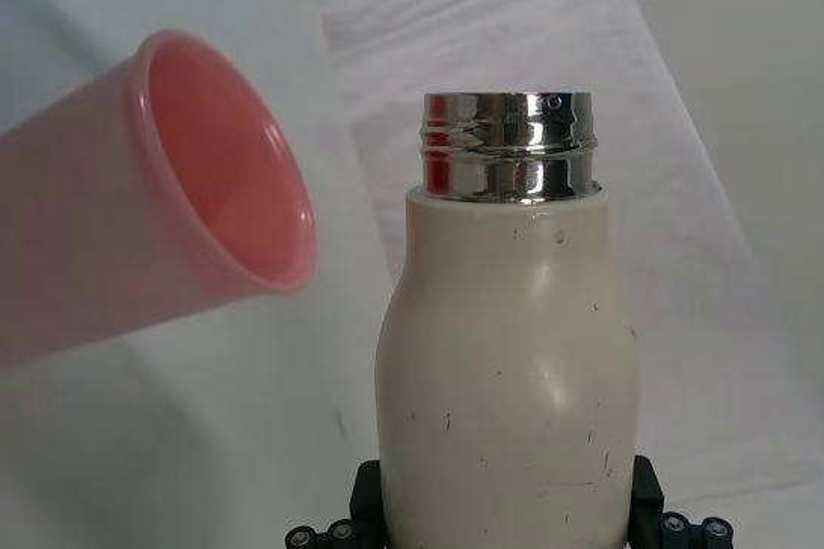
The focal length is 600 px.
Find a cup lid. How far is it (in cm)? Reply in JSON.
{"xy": [153, 192], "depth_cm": 11.7}
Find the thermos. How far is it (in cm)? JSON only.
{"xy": [510, 389], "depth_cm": 12.7}
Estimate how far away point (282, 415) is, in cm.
27.8
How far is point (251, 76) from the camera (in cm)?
38.6
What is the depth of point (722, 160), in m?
0.790
